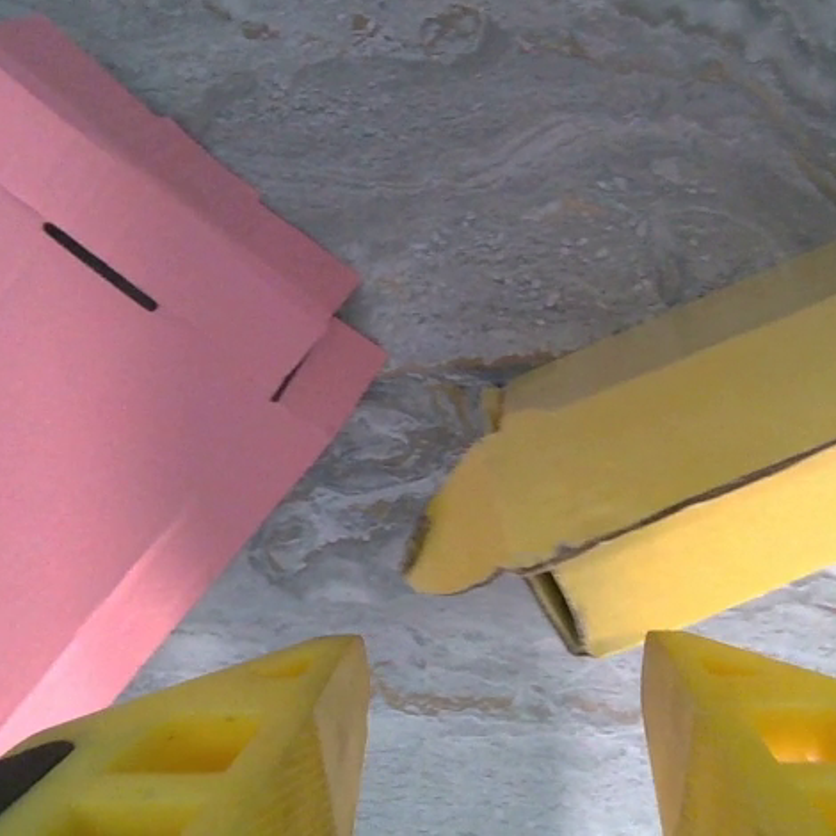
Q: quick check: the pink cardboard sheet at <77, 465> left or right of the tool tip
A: Left
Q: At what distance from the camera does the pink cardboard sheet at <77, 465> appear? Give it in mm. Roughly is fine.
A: 227 millimetres
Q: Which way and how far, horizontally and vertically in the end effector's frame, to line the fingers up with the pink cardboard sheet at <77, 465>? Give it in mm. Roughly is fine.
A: Left: 139 millimetres; down: 43 millimetres
